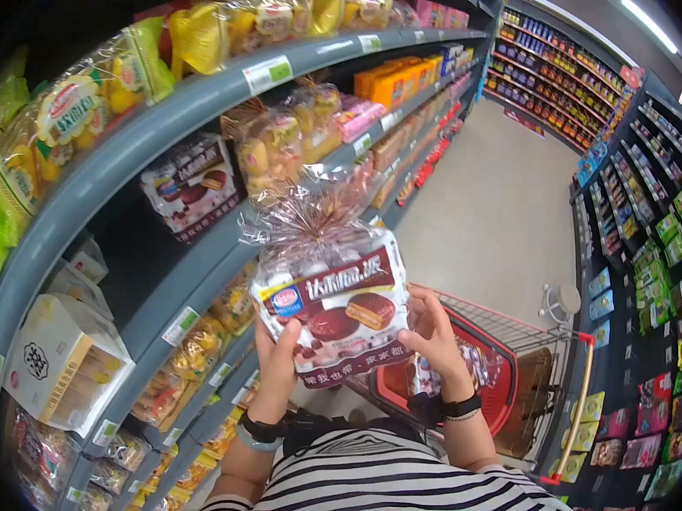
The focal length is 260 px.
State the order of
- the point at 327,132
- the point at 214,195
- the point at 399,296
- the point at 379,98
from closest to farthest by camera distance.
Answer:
1. the point at 399,296
2. the point at 214,195
3. the point at 327,132
4. the point at 379,98

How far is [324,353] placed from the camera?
0.289 meters

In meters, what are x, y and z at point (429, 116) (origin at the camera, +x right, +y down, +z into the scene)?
(0.440, -0.699, 1.136)

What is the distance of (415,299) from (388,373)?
47.9 cm

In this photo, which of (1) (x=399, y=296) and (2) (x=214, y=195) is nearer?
(1) (x=399, y=296)

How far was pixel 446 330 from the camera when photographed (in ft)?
1.048

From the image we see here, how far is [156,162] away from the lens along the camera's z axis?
0.327 meters

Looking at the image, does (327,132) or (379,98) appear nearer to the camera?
(327,132)

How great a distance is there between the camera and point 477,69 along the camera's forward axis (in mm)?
1593

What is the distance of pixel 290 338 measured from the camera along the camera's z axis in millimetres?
274

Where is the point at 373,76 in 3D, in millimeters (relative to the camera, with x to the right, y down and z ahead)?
(96, -540, 651)

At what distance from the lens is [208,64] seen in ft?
0.740

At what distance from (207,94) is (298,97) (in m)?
0.269

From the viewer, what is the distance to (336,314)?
10.95 inches

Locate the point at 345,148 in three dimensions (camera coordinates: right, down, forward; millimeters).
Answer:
(10, -268, 617)

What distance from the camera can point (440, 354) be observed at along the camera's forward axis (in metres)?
0.301

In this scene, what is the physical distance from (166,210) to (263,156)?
0.197 meters

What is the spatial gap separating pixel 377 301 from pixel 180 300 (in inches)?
13.50

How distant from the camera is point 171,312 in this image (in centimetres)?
38.1

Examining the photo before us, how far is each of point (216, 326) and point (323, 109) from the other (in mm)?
524

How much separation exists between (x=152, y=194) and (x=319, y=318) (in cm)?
33.7

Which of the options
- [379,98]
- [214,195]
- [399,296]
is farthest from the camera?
[379,98]
